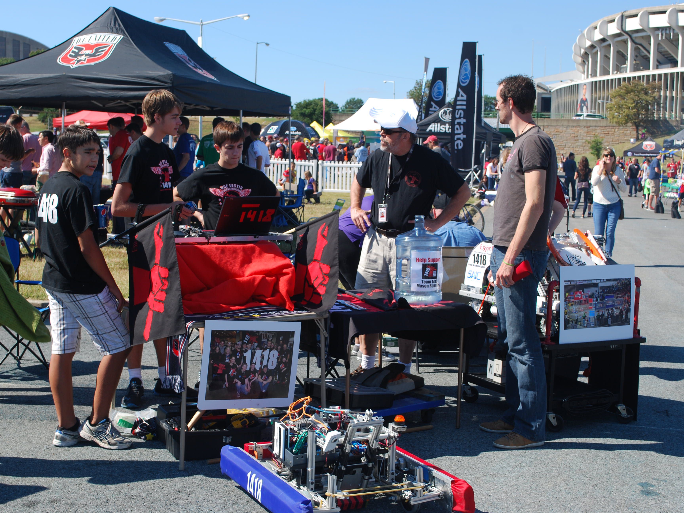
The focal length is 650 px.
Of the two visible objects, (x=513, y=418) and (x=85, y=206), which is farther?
(x=513, y=418)

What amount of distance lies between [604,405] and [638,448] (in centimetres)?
48

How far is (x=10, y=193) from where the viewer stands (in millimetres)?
8797

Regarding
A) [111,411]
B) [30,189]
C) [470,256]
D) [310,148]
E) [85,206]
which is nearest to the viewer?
[85,206]

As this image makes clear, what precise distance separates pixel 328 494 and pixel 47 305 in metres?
4.54

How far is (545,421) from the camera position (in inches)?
160

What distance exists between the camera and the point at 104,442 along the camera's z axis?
12.3ft

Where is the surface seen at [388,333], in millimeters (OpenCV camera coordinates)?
(282, 468, 3932)

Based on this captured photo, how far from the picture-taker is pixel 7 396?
15.1 ft

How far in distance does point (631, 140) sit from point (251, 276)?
246ft

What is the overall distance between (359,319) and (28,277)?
5641 mm

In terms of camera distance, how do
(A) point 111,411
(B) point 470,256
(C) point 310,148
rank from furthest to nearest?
(C) point 310,148
(B) point 470,256
(A) point 111,411

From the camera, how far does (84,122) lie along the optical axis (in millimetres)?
21532

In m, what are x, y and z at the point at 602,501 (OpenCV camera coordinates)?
(1.33, 1.25, 3.30)

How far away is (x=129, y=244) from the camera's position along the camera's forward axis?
357cm

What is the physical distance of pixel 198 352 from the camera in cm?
587

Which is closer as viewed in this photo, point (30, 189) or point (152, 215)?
point (152, 215)

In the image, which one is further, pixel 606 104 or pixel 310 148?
pixel 606 104

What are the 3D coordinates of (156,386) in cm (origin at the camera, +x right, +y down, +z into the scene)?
(-135, 95, 471)

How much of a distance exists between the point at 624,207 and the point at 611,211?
18.7 meters

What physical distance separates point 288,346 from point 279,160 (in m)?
20.3

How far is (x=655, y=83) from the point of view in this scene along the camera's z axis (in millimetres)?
77248

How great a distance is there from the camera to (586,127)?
70874 mm
